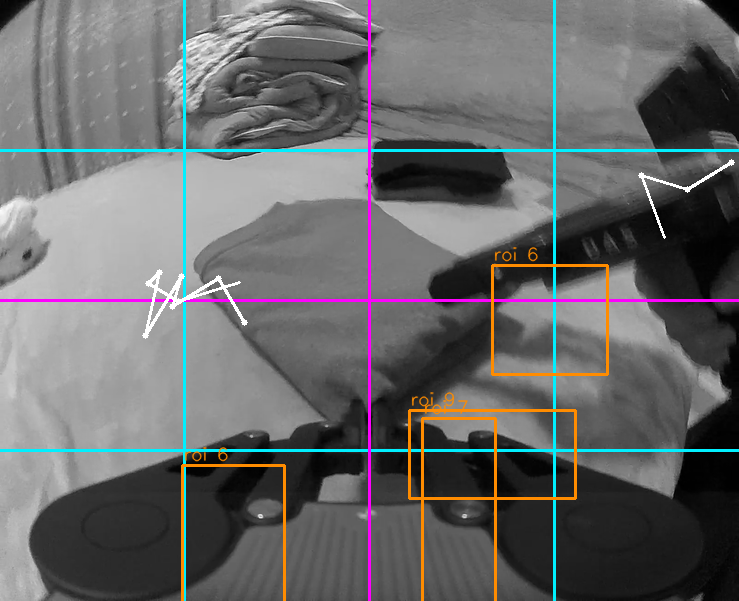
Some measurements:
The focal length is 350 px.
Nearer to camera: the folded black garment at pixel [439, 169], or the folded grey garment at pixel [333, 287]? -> the folded grey garment
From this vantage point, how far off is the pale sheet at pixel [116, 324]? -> approx. 21.9 centimetres
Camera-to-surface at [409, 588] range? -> approx. 4.1 centimetres
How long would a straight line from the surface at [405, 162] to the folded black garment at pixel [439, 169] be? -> approx. 5.2 centimetres
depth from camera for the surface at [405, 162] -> approx. 46.6 centimetres
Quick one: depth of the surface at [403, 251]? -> approx. 26.4 centimetres
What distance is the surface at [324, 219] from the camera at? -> approx. 28.9 centimetres
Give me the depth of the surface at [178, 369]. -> approx. 18.7 centimetres
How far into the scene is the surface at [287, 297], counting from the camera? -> approx. 21.3 centimetres
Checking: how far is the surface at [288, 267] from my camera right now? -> approx. 23.9 centimetres
